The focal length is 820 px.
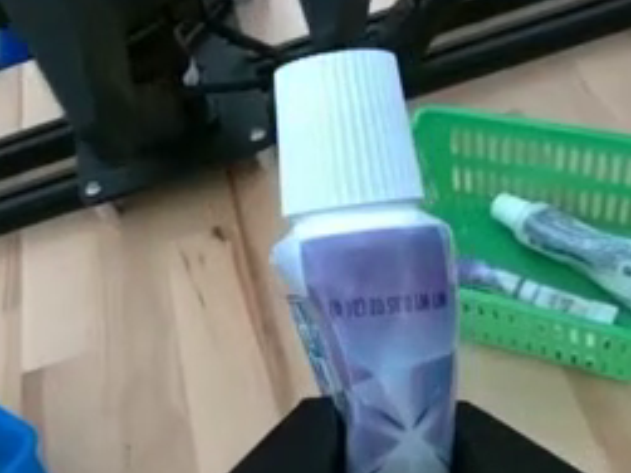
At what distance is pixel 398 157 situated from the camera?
0.09 meters

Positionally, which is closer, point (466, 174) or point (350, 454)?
point (350, 454)

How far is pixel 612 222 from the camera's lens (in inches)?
16.76

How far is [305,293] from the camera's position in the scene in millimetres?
90

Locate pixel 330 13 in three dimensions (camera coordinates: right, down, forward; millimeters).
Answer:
(2, -30, 113)

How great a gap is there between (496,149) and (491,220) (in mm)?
40

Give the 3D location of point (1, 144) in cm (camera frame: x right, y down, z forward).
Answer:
(-21.5, -6.2, 56.3)

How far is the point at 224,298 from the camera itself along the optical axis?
17.97 inches

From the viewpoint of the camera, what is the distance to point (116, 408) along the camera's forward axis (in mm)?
422

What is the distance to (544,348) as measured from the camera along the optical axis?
373mm

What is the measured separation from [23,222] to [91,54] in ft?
1.42

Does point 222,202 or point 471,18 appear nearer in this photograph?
point 222,202

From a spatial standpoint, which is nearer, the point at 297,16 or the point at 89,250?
the point at 89,250

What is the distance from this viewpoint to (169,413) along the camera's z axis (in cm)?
41.3

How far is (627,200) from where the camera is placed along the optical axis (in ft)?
1.36

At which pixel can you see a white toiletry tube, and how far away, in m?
(375, 320), 0.088 m

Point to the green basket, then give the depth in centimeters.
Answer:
(559, 149), 41.4 centimeters

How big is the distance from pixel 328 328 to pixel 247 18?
22.01 inches

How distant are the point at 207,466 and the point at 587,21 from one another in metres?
0.36
